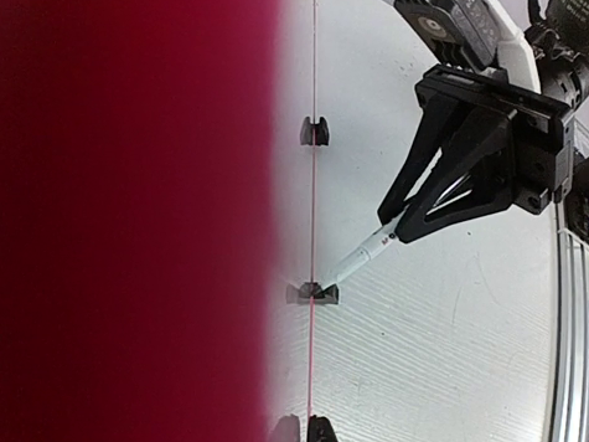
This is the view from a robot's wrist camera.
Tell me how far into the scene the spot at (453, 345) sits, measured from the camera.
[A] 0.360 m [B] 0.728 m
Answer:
[A]
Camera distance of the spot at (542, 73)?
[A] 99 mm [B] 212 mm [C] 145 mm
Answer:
[B]
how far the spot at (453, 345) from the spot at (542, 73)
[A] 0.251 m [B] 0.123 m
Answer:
[A]
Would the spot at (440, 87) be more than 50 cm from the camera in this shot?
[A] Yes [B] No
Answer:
[B]
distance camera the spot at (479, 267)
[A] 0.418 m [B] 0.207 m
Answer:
[A]
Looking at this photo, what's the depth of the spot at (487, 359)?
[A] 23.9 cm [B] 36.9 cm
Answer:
[B]
